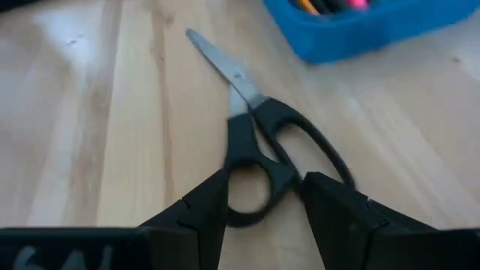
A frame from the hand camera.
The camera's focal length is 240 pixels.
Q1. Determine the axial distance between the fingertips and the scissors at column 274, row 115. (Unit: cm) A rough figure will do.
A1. Roughly 5 centimeters ahead of the tips.

